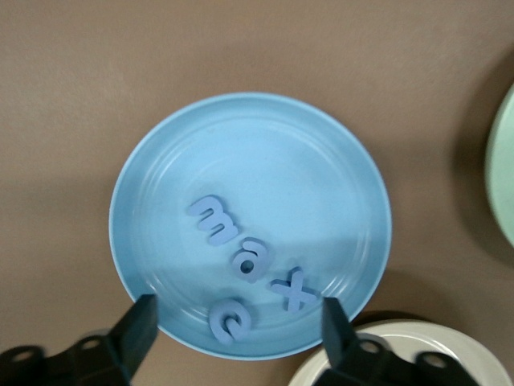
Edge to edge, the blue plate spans 194 mm.
